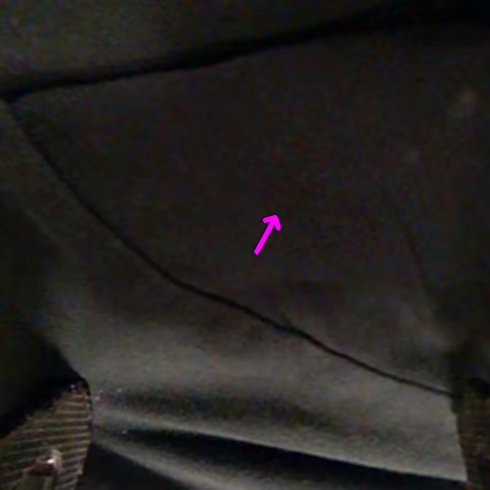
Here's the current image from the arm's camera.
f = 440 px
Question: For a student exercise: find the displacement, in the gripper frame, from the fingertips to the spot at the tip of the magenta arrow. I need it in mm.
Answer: Right: 3 mm; up: 39 mm; forward: 10 mm.

